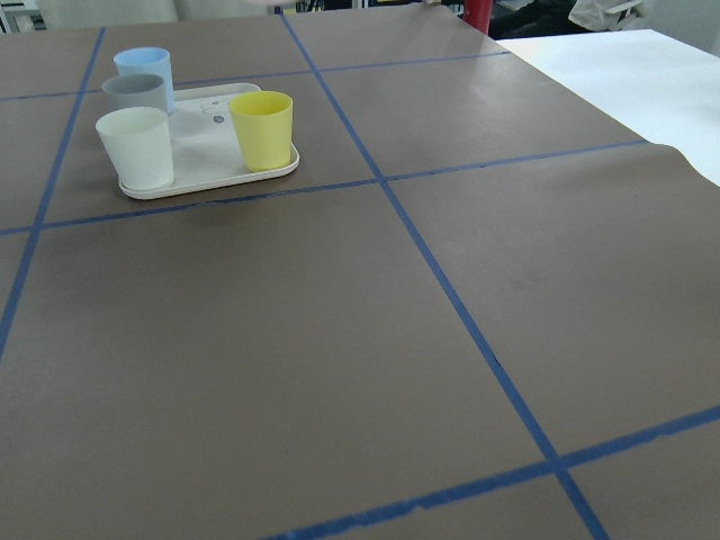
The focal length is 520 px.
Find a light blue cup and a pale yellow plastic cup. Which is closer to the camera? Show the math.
Light blue cup: pixel (143, 59), depth ≈ 75.8 cm
Pale yellow plastic cup: pixel (261, 113), depth ≈ 65.2 cm
Depths: 65.2 < 75.8
Closer to the camera: pale yellow plastic cup
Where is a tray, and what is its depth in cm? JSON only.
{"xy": [208, 162], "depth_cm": 68.2}
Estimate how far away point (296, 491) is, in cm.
34.3
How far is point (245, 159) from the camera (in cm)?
65.2
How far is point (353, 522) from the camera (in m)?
0.328
